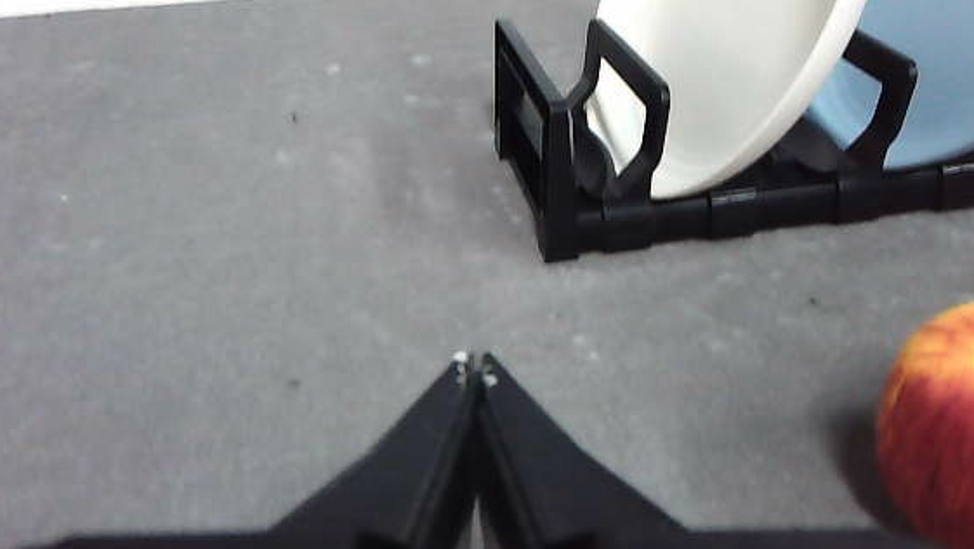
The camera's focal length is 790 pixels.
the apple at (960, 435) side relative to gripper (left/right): right
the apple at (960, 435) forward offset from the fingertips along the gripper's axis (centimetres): 6.5
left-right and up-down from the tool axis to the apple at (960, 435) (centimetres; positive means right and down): [13.1, 5.7]
